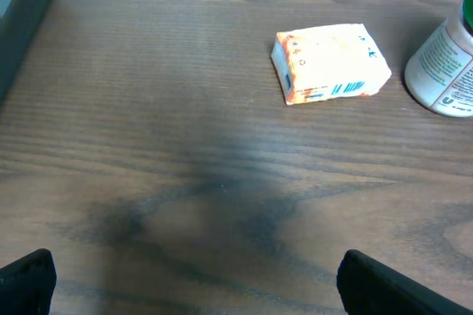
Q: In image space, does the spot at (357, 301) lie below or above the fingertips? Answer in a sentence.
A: The spot at (357, 301) appears below the fingertips in the camera image.
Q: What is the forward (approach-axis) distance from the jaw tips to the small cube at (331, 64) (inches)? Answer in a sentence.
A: Looking down the gripper's axis, the fingertips are behind the small cube at (331, 64) by 5.8 in.
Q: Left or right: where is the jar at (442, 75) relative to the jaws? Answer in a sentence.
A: With the gripper as reference, the jar at (442, 75) sits to the right.
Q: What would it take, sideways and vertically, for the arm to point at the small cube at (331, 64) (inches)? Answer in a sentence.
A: To center the small cube at (331, 64) on the tool axis, the gripper moves 3.8 in right and 1.7 in up.
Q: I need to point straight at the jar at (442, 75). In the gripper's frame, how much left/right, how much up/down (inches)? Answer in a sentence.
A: The sideways and vertical offset from the gripper's axis to the jar at (442, 75) is 6.9 in right and 1.5 in up.
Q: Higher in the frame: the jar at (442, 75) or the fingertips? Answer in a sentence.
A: The jar at (442, 75) is higher in the frame.
